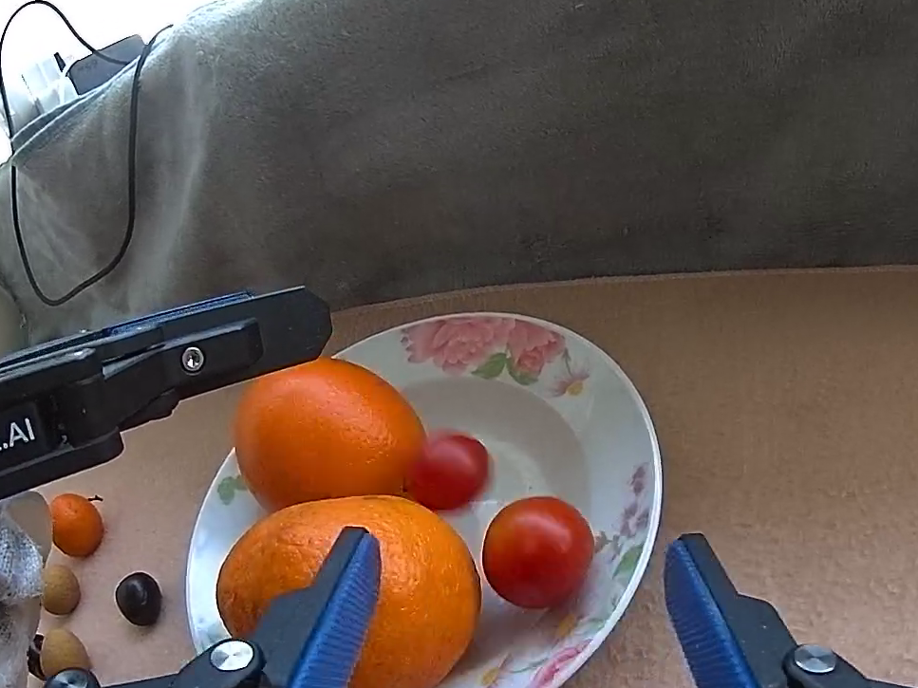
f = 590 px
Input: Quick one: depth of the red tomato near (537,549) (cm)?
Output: 14.6 centimetres.
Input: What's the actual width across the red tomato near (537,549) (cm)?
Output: 2.9 centimetres.
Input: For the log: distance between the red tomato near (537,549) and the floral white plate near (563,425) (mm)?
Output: 69 millimetres.
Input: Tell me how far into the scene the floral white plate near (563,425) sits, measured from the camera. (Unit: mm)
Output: 208 millimetres.
